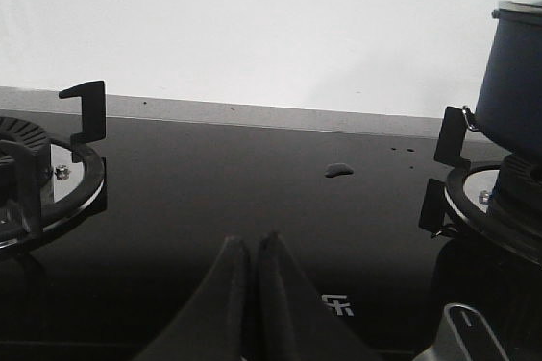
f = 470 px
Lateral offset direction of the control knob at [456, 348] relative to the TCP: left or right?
right
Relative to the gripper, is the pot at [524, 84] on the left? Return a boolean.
False
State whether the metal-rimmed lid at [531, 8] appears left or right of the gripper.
right
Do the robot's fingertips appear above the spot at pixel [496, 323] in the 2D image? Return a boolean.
True
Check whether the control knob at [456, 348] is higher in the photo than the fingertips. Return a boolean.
False
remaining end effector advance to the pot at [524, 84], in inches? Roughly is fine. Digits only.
7
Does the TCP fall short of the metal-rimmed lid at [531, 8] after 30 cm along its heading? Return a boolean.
False
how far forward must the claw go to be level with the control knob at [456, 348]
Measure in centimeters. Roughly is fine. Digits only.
4
